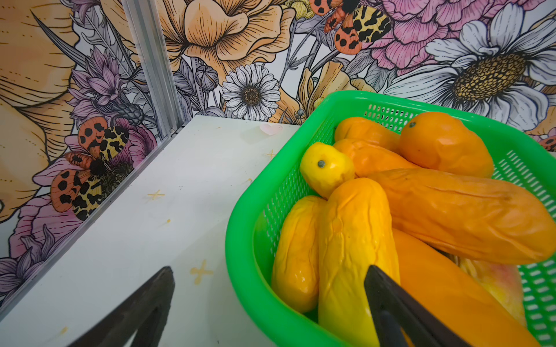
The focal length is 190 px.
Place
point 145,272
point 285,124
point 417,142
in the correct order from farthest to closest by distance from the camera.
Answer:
point 285,124
point 417,142
point 145,272

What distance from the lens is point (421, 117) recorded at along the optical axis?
9.11 inches

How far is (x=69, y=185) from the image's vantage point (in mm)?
258

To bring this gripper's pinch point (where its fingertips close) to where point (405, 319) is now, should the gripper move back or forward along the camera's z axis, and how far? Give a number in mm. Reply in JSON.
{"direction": "back", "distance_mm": 26}

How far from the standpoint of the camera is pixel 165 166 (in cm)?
31.8

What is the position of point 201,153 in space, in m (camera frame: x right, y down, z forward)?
(-0.126, -0.024, 0.349)

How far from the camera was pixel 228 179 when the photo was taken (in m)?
0.305

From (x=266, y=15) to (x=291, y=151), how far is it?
0.262m

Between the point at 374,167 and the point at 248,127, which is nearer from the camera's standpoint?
the point at 374,167

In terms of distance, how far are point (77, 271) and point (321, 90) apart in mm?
435

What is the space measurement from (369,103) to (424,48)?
13.3 centimetres

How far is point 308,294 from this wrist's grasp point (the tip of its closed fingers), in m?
0.067

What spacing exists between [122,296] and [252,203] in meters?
0.154

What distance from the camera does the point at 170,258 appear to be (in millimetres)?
210

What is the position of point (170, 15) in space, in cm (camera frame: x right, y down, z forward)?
(-17.9, -25.2, 34.3)

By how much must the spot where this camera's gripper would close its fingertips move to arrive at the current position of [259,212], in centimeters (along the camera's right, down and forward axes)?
(-1.0, -1.9, 5.5)

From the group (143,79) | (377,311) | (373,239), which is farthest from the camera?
(143,79)

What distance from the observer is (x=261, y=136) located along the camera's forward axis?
40.0cm

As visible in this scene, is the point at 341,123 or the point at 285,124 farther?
the point at 285,124

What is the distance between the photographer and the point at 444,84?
1.214 feet

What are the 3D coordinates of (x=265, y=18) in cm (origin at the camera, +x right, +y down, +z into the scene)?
(-1.2, -23.9, 33.4)

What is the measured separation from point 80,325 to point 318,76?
0.443 metres

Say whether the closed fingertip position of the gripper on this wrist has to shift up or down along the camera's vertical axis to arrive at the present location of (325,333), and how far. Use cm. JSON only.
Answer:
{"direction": "down", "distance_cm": 2.2}

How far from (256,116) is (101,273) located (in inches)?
13.80

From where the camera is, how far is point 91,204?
292 mm

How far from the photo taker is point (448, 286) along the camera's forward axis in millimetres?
135

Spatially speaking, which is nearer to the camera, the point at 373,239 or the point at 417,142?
the point at 373,239
